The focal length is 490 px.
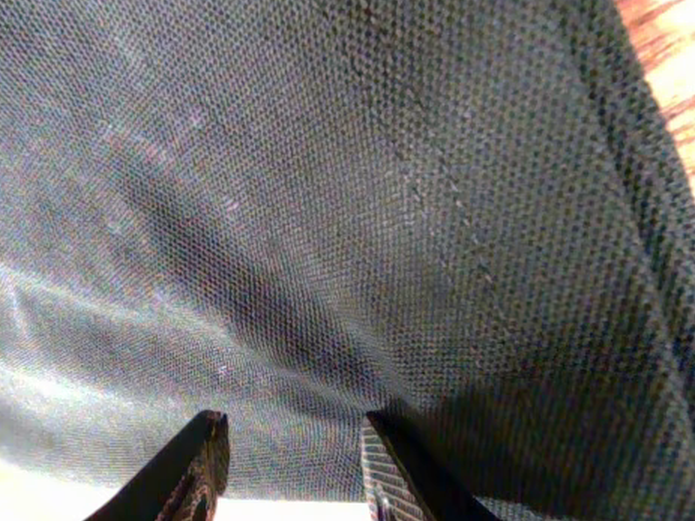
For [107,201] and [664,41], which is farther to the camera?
[107,201]

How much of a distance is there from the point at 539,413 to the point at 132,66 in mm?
79

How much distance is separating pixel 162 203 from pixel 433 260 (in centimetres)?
4.8

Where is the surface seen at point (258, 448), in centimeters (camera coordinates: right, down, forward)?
(-2.1, 4.4, 11.3)

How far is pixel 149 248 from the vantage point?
8.8cm

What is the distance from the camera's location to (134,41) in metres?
0.067

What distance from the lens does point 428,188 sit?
0.062m

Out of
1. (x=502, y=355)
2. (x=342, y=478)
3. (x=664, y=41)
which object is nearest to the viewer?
(x=664, y=41)

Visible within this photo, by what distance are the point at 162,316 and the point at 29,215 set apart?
0.121ft

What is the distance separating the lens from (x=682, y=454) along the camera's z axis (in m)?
0.069

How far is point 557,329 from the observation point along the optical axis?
6.6 cm

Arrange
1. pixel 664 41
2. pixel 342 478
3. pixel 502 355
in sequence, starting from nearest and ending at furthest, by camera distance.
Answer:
pixel 664 41 < pixel 502 355 < pixel 342 478

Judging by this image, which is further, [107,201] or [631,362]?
[107,201]

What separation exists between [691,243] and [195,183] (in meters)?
0.066

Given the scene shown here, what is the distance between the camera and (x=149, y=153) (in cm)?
7.8

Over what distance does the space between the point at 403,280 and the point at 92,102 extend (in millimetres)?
59

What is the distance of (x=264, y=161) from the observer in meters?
0.071

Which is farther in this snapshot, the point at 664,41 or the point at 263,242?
the point at 263,242

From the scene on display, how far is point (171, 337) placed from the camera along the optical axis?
10.4cm

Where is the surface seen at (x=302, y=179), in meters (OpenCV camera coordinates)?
(-0.007, -0.012, 0.069)

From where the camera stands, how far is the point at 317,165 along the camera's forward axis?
0.067 m

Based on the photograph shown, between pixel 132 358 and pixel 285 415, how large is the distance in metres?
0.043

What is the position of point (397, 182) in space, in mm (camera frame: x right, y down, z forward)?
(6, -10, 63)
